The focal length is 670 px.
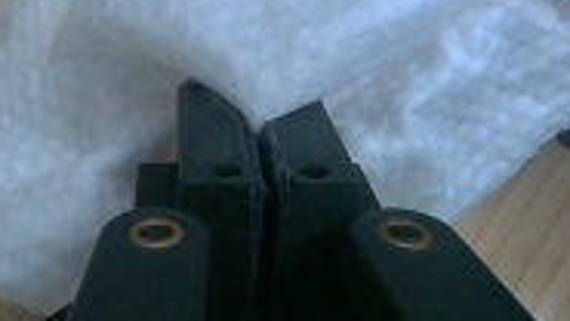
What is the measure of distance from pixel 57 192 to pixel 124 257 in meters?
0.055

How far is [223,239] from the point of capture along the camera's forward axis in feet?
0.268

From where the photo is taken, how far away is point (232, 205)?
81 millimetres

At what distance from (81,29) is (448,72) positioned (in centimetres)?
6.3

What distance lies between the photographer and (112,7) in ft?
0.333

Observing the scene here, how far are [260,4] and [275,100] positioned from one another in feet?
0.048

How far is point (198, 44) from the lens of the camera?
97mm

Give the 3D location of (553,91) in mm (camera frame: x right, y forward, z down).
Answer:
(42, 115, -12)

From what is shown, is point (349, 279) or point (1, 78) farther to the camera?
point (1, 78)

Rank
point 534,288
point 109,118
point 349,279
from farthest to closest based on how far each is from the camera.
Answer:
point 534,288 → point 109,118 → point 349,279

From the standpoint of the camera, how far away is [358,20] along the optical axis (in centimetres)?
10.1

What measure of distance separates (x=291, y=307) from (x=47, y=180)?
0.058 meters

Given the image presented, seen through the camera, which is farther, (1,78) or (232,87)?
(1,78)

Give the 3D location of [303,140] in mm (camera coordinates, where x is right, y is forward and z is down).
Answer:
(2, 91, -3)

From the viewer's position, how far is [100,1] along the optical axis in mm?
104

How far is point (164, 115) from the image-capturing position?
114mm

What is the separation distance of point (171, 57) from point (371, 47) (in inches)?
1.19

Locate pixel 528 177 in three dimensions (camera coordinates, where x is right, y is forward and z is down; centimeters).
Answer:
(6.6, 19.9, 0.4)

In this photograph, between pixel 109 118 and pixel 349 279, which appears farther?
pixel 109 118

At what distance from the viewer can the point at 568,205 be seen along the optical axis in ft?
0.647

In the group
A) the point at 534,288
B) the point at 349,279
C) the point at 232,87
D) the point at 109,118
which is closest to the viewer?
the point at 349,279

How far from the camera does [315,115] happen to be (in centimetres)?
9.8
